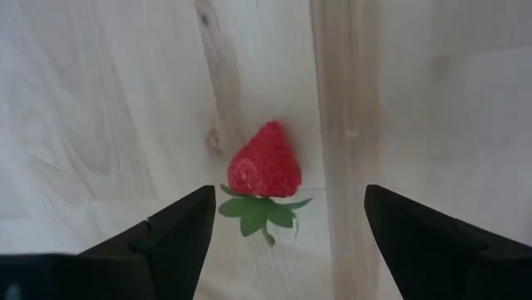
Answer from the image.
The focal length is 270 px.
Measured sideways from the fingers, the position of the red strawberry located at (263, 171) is 0.012 meters to the left.
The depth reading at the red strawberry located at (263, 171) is 0.113 meters.
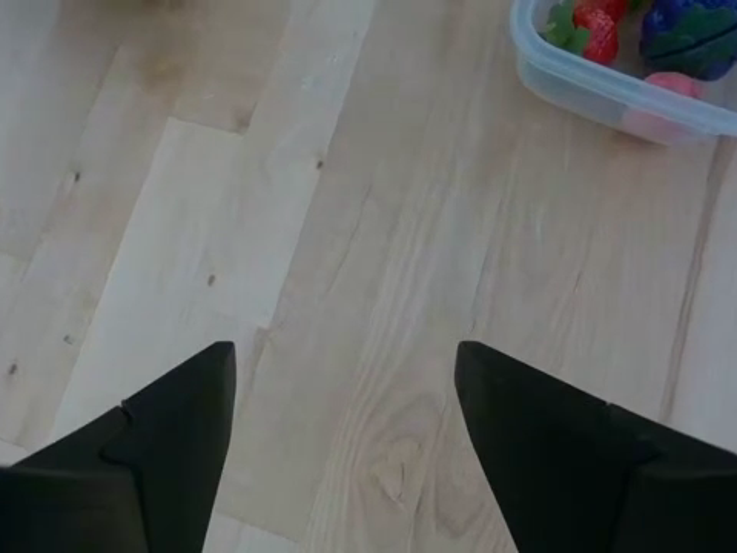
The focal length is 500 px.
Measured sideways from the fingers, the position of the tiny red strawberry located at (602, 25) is 0.133 meters to the right.
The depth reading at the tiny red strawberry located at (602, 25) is 0.237 meters.
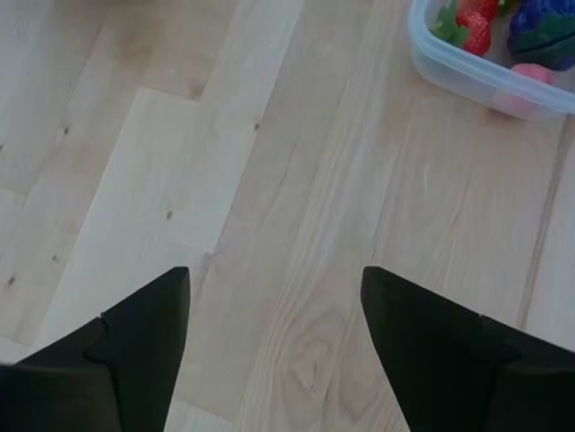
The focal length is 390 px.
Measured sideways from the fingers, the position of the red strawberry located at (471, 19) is 0.130 meters to the right.
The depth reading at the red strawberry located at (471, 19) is 0.237 meters.
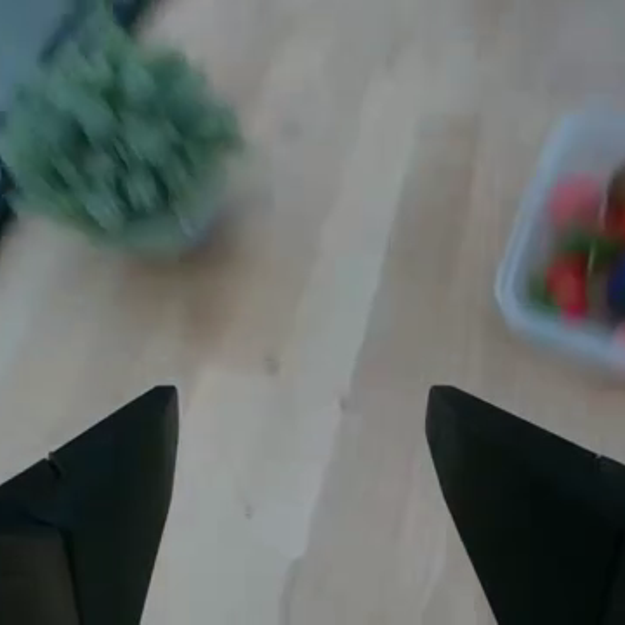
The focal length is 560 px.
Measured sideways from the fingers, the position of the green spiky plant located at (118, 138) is 0.088 meters to the left.
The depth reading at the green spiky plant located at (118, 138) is 0.315 meters.
